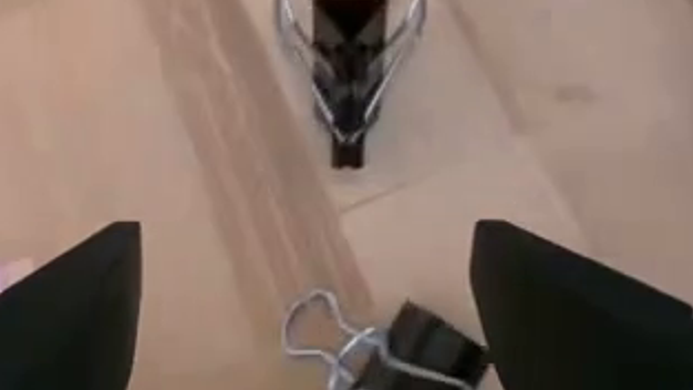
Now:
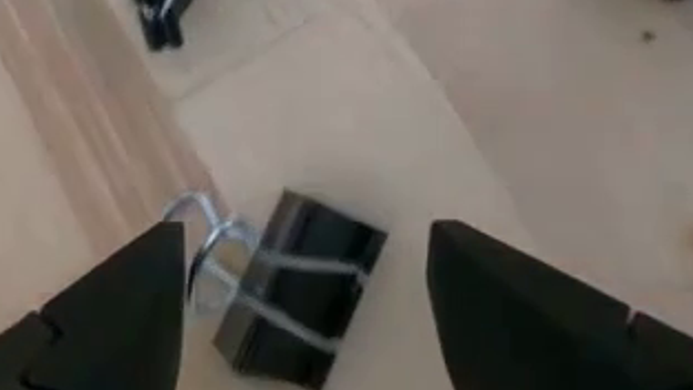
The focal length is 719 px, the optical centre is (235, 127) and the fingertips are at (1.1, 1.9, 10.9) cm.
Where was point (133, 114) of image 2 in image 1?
[304, 217]
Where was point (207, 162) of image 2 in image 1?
[363, 272]
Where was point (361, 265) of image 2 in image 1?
[467, 380]
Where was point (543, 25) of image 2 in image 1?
[683, 195]
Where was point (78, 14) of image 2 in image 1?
[264, 120]
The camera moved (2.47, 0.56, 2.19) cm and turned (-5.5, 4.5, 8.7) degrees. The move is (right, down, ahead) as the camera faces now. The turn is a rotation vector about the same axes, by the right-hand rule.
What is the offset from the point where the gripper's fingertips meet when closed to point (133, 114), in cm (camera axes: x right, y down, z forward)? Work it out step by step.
Match in image 1: (304, 217)
Lens distortion: small
With the camera's turn undone = (304, 217) rotated by (5.5, -4.5, -8.7) degrees = (255, 140)
Disparity in x = 255 - 133 = 122 px
Pixels from centre = 255 - 235 = 20 px
Depth = (focal length * move right - pixels from centre * move ahead) / disparity = (719 * 2.47 - 20 * 2.19) / 122 = (1775.93 - 43.8) / 122 = 1732.13 / 122 = 14.2 cm
Right of the camera = (x - centre x) * depth / focal length = (133 - 235) * 14.2 / 719 = -2.0 cm
Down from the camera = (y - centre y) * depth / focal length = (114 - 127) * 14.2 / 719 = -0.3 cm
Offset = (right, down, depth) - fingertips = (-2.0, -0.3, 14.2) - (1.1, 1.9, 10.9) = (-3.1, -2.2, 3.3) cm
Between the fingers? no
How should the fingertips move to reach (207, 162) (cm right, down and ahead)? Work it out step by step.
Match in image 1: (363, 272)
Lens distortion: small
With the camera's turn undone = (363, 272) rotated by (5.5, -4.5, -8.7) degrees = (319, 184)
Disparity in x = 319 - 207 = 112 px
Pixels from centre = 319 - 235 = 84 px
Depth = (focal length * move right - pixels from centre * move ahead) / disparity = (719 * 2.47 - 84 * 2.19) / 112 = (1775.93 - 183.96) / 112 = 1591.97 / 112 = 14.2 cm
Right of the camera = (x - centre x) * depth / focal length = (207 - 235) * 14.2 / 719 = -0.6 cm
Down from the camera = (y - centre y) * depth / focal length = (162 - 127) * 14.2 / 719 = 0.7 cm
Offset = (right, down, depth) - fingertips = (-0.6, 0.7, 14.2) - (1.1, 1.9, 10.9) = (-1.7, -1.2, 3.3) cm
Between the fingers? no
